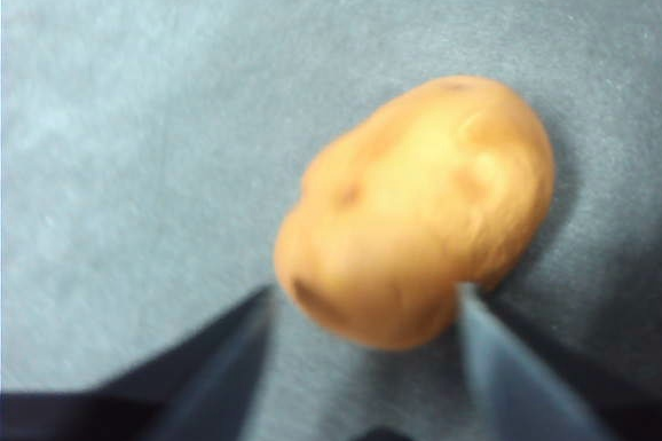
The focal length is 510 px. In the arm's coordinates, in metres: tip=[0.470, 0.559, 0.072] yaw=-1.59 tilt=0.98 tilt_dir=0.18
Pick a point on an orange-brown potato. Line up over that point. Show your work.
Orange-brown potato: at (428, 198)
Spot straight below the gripper: (375, 296)
Offset right in the picture ≈ 0.019 m
Offset up in the picture ≈ 0.014 m
Picture right, in the arm's axes = (cos(yaw), sin(yaw)) = (cos(-1.59), sin(-1.59)) = (-0.019, -1.000)
Picture up, in the arm's axes = (-sin(yaw), cos(yaw)) = (1.000, -0.019)
Move = offset right × picture right + offset up × picture up = 0.019 × (-0.019, -1.000) + 0.014 × (1.000, -0.019) = (0.014, -0.019) m
Target = tip + move = (0.470, 0.559) + (0.014, -0.019) = (0.484, 0.540) m
Length of the move = √(0.014² + (-0.019)²) = 0.024 m
Lined up to begin with (within 0.02 m)? 0.024 ≥ 0.02, so no
